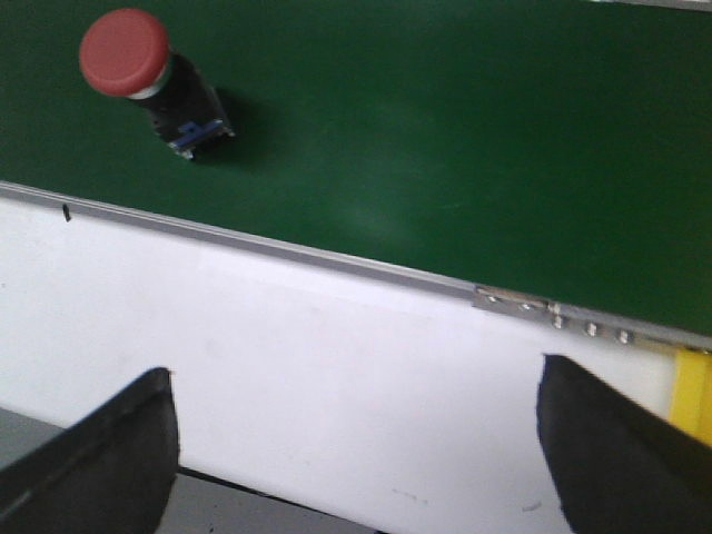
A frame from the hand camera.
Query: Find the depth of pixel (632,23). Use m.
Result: approx. 0.265 metres
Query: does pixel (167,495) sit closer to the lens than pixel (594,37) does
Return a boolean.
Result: true
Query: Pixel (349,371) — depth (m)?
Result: approx. 0.325 metres
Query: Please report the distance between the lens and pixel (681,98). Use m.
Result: approx. 0.256 metres
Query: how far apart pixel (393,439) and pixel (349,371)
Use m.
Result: approx. 0.046 metres
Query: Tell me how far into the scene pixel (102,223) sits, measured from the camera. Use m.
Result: approx. 0.371 metres
